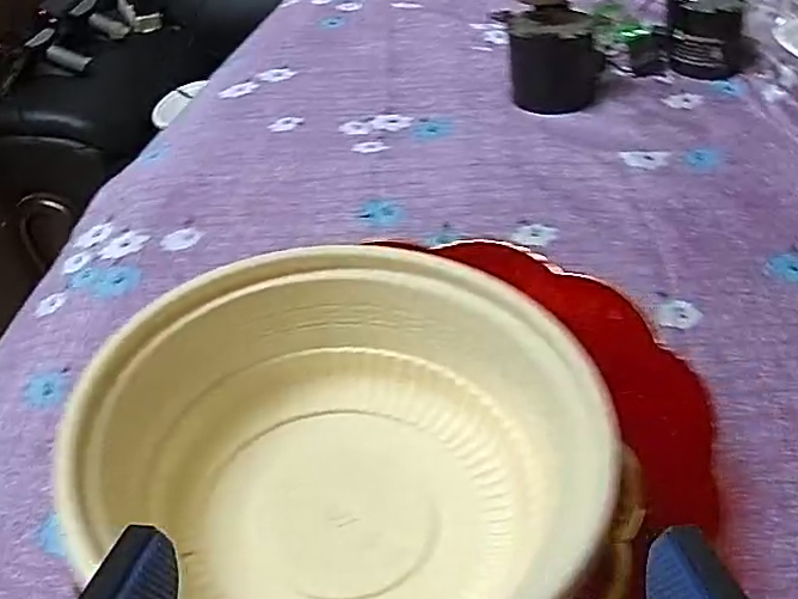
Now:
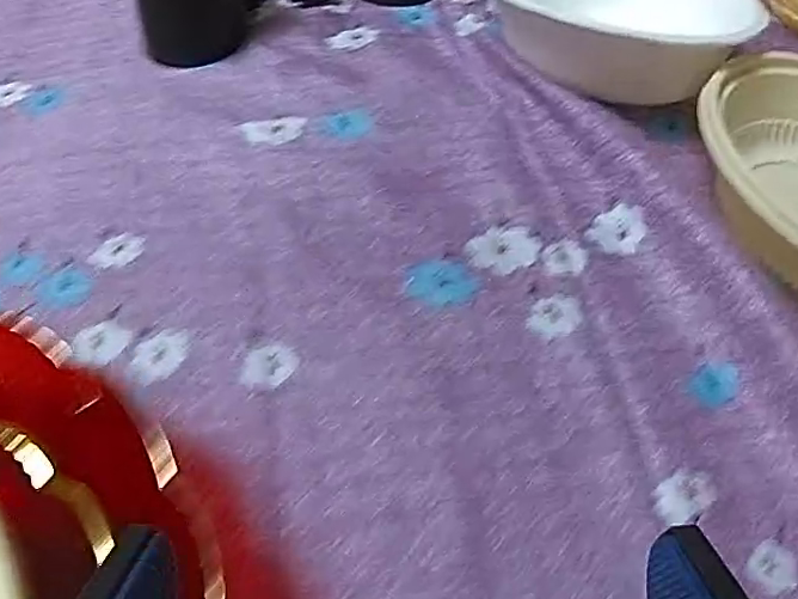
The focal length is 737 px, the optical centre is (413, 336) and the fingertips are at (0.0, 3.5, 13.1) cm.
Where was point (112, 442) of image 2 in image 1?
[611, 329]
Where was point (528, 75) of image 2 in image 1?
out of view
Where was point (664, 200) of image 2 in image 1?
out of view
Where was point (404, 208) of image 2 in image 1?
[755, 218]
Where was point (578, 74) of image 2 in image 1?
out of view
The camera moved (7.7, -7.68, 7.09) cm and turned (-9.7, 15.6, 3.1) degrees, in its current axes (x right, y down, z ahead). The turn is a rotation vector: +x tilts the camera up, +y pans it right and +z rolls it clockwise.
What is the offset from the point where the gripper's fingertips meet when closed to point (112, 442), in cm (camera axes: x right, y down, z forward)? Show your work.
In image 1: (611, 329)
Lens distortion: too large to triangulate
Depth ≈ 18.4 cm
Right of the camera ≈ -8.1 cm
Down from the camera ≈ 2.8 cm
From the fingertips = (right, down, depth) - fingertips = (-8.1, 2.8, 18.4) - (0.0, 3.5, 13.1) = (-8.1, -0.7, 5.3) cm
Between the fingers? no
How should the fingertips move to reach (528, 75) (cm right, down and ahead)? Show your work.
In image 1: out of view, so can't triangulate
Depth ≈ 32.8 cm
Right of the camera ≈ 5.4 cm
Down from the camera ≈ -12.2 cm
From the fingertips = (right, down, depth) - fingertips = (5.4, -12.2, 32.8) - (0.0, 3.5, 13.1) = (5.4, -15.7, 19.7) cm
Between the fingers? no
